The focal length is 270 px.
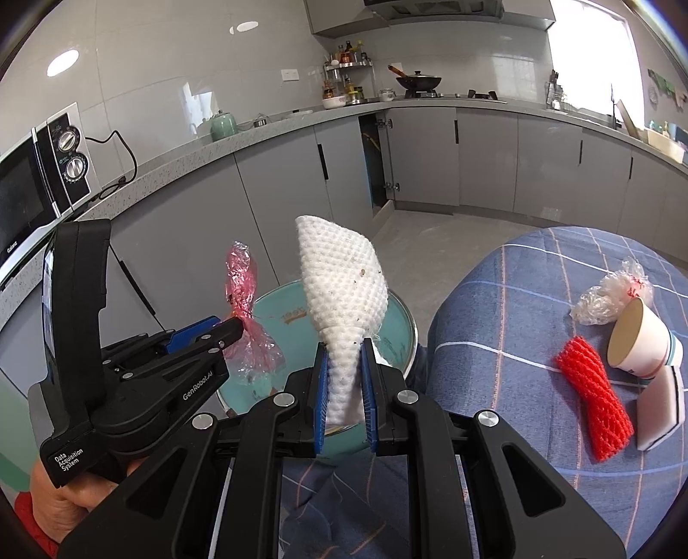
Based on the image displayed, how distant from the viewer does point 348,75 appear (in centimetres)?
172.3

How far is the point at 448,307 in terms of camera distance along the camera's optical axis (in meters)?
0.260

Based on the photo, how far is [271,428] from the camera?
2.51 inches

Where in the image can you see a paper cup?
[641, 340]

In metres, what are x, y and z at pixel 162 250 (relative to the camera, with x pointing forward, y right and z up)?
(0.494, -0.396, 0.072)

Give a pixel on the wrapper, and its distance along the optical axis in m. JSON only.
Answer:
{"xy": [243, 297], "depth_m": 0.223}

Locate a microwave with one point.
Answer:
[39, 176]

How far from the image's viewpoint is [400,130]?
1.443 metres

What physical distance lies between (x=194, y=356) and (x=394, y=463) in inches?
5.97

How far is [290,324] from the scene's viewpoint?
375 mm

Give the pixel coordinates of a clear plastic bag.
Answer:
(611, 293)

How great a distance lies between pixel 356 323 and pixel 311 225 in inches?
2.27

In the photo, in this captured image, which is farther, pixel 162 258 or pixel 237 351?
pixel 162 258

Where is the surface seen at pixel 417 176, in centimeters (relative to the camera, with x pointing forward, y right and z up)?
(160.1, 50.3, 69.7)

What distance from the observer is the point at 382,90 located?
1.452 meters

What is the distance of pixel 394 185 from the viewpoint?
5.647 feet

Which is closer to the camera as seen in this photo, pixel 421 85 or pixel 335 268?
pixel 335 268

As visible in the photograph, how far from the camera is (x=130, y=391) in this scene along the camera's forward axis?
0.278 ft

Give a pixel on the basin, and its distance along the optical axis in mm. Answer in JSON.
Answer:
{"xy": [400, 318], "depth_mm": 280}

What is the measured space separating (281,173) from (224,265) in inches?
13.61

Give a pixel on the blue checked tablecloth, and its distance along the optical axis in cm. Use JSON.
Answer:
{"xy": [508, 327], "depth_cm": 20.7}

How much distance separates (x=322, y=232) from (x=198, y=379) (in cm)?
10.0

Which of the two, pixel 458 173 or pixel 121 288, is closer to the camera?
pixel 121 288
